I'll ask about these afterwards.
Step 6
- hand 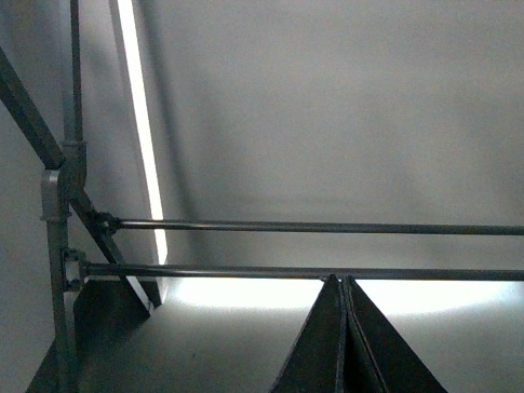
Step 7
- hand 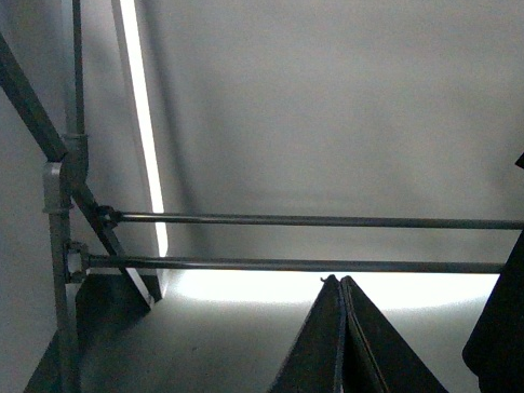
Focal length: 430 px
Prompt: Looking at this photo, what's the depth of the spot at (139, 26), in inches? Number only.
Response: 43.8

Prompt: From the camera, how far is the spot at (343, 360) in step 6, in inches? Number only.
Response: 3.0

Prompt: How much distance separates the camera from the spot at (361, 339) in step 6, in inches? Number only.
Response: 3.0

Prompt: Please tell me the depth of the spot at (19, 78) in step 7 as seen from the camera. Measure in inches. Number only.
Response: 28.0

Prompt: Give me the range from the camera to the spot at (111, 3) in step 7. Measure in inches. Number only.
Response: 41.7

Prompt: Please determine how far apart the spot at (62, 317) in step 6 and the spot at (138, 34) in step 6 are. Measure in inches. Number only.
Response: 27.0

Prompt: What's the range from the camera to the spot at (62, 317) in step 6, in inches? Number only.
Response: 36.3

